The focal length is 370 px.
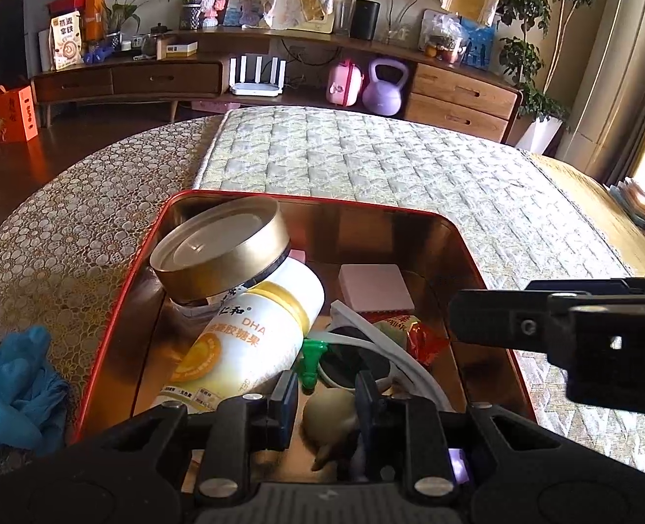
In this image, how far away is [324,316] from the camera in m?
0.23

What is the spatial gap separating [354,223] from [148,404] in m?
0.16

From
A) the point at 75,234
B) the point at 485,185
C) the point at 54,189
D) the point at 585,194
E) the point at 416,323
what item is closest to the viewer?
the point at 416,323

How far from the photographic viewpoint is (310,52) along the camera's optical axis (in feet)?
5.44

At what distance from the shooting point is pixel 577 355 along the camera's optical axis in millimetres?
63

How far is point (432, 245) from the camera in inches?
9.46

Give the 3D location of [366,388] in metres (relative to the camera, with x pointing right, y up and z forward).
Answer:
(0.014, -0.040, 0.112)

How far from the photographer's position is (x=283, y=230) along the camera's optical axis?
0.19 meters

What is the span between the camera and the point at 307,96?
1.61m

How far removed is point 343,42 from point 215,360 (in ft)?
5.38

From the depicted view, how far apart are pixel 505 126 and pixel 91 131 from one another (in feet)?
6.55

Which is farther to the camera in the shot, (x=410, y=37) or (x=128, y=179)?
(x=410, y=37)

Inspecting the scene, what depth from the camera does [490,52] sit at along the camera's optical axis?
1.53 metres

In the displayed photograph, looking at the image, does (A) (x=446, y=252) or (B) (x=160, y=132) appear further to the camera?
(B) (x=160, y=132)

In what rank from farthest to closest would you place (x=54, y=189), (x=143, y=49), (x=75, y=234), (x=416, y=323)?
(x=143, y=49)
(x=54, y=189)
(x=75, y=234)
(x=416, y=323)

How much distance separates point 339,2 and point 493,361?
5.765 ft

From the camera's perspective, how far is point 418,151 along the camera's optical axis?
46.9 cm

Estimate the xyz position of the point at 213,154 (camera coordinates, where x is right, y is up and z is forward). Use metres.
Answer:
(-0.118, 0.118, 0.379)

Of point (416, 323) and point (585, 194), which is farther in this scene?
point (585, 194)

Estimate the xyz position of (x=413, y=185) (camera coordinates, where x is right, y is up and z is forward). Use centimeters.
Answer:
(10.0, 8.6, 39.4)

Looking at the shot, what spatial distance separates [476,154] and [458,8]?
1.39 meters

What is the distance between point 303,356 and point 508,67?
6.286 feet

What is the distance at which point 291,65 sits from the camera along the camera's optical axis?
1.69m
